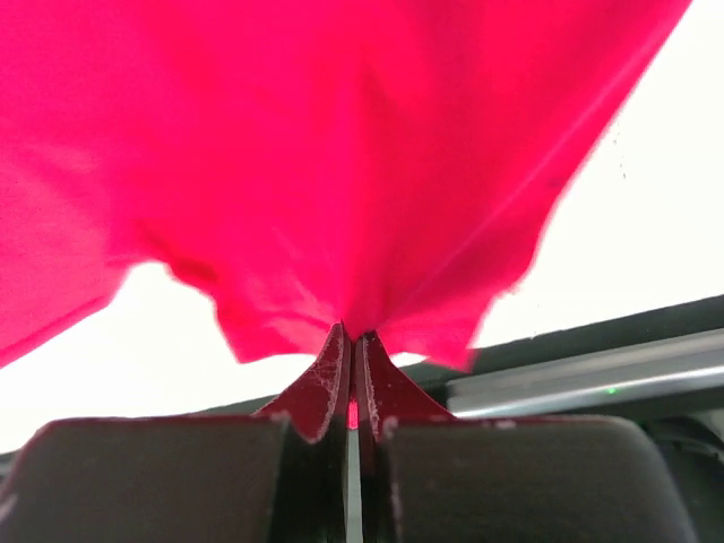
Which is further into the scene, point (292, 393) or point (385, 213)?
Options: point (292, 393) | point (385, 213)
point (385, 213)
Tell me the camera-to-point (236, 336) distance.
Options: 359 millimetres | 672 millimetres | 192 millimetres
192 millimetres
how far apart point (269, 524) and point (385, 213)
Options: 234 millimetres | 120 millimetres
120 millimetres
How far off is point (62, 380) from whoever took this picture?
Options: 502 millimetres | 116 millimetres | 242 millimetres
242 millimetres
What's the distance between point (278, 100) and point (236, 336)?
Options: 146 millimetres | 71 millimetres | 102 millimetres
102 millimetres
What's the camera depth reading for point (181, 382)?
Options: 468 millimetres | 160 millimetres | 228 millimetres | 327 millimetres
228 millimetres
